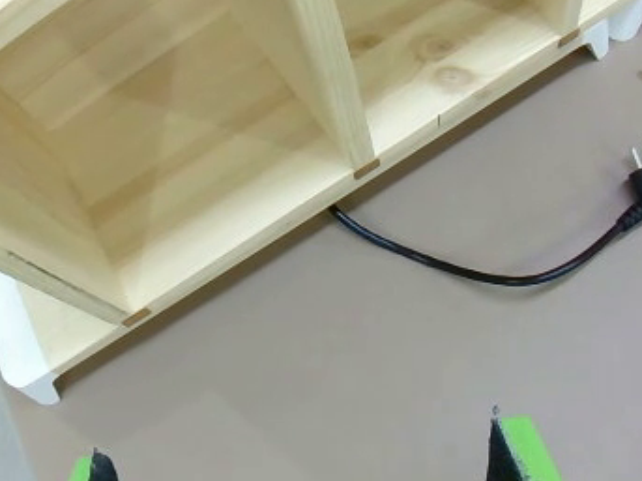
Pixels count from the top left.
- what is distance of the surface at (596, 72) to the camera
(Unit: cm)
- about 52.3 cm
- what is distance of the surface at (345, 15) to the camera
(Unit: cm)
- about 50.0 cm
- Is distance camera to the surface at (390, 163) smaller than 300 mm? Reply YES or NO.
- NO
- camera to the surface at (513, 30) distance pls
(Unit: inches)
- about 18.6 in
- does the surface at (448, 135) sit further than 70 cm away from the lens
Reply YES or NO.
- NO
